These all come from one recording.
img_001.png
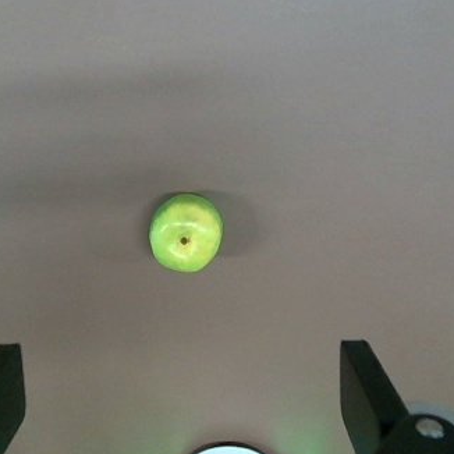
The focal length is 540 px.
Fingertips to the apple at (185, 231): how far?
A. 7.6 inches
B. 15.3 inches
B
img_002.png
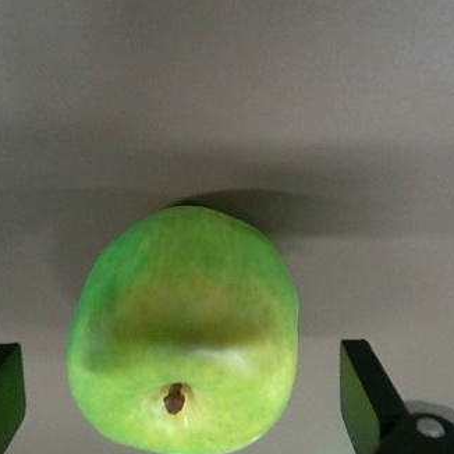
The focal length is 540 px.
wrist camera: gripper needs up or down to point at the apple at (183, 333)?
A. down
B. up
B
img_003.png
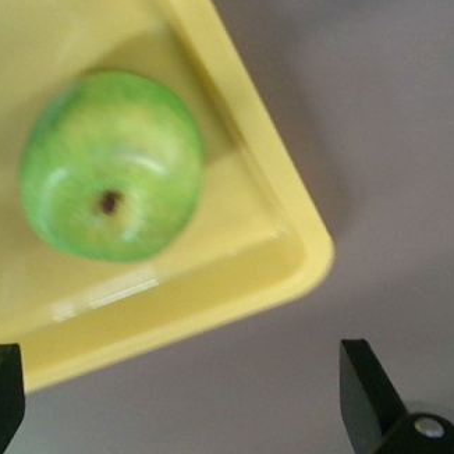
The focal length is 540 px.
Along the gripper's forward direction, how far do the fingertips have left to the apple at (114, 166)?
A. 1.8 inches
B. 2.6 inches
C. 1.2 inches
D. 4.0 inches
A
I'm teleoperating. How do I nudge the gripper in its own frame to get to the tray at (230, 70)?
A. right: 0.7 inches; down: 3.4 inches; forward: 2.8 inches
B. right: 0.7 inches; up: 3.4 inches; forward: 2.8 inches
B
